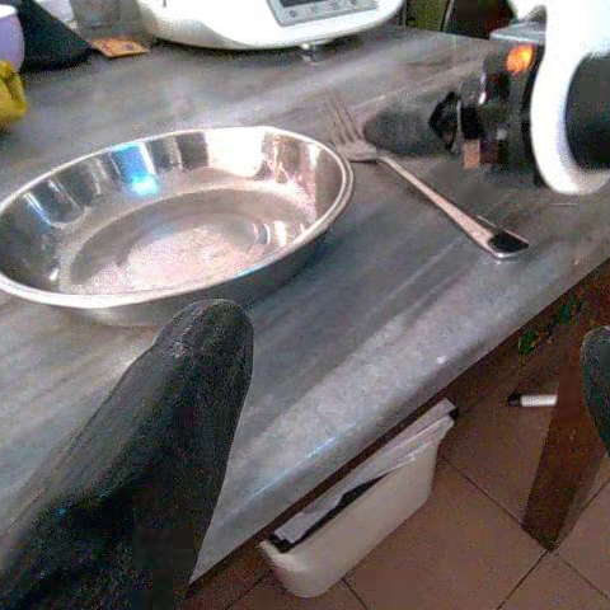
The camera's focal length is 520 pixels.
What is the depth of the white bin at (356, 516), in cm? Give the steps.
Physical size: about 27.5 cm
Opposite edges: (279, 578), (435, 455)
Size in pixels = sqrt((435 - 279)^2 + (578 - 455)^2) = 199 px
Depth = focal length * physical size / size in pixels = 520 * 27.5 / 199 = 71.9 cm
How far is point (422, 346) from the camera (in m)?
0.19
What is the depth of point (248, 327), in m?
0.10
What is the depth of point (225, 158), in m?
0.28
